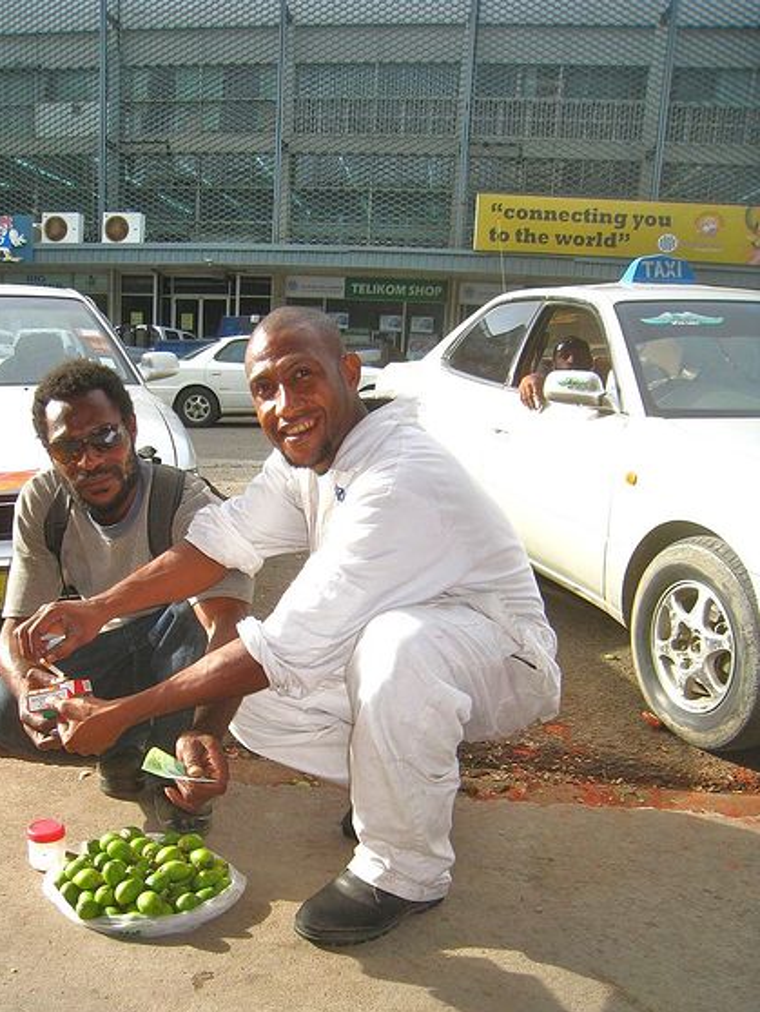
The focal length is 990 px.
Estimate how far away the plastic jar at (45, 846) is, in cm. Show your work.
Edge pixels: (45, 818), (45, 872)
Actual size: about 13.6 cm
Apparent size = 872 - 818 = 54 px
Distance from the camera = focal length * actual size / apparent size = 990 * 13.6 / 54 = 249.3 cm
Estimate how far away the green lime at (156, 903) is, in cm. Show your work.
Edge pixels: (136, 905), (170, 905)
Actual size: about 7.8 cm
Apparent size = 170 - 136 = 34 px
Distance from the camera = focal length * actual size / apparent size = 990 * 7.8 / 34 = 227.1 cm
